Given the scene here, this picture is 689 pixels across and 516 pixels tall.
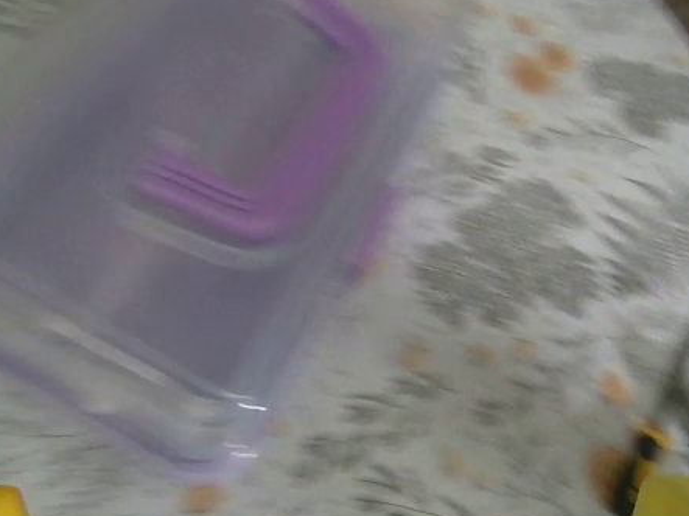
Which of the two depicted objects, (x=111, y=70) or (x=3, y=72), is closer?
(x=3, y=72)

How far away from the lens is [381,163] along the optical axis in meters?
0.403

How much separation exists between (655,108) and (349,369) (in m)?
0.379

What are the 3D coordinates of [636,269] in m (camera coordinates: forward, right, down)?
(0.440, 0.209, 0.009)

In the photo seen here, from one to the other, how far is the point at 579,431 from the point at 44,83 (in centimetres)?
37.6

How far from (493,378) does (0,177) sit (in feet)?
0.975

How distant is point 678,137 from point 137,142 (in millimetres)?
437

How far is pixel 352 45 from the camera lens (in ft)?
1.450

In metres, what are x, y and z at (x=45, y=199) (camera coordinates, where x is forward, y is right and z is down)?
(0.316, -0.159, -0.031)

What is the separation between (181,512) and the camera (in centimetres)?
27.2

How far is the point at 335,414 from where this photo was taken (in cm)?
31.8

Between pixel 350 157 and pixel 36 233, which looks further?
pixel 350 157

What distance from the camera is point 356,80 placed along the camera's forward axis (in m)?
0.429

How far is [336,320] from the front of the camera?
34.3 centimetres

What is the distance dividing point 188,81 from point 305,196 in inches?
4.09

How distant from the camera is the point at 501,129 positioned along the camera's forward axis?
1.493ft

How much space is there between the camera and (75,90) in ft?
1.151

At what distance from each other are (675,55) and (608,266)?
0.879 feet

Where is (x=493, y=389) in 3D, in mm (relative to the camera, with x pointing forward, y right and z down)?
(357, 88, 78)

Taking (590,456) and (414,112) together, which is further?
(414,112)

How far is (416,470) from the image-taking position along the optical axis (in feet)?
1.048

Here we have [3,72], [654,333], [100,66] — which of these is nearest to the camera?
[3,72]

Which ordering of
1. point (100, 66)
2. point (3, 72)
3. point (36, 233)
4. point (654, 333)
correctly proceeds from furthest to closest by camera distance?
point (654, 333) > point (100, 66) > point (3, 72) > point (36, 233)
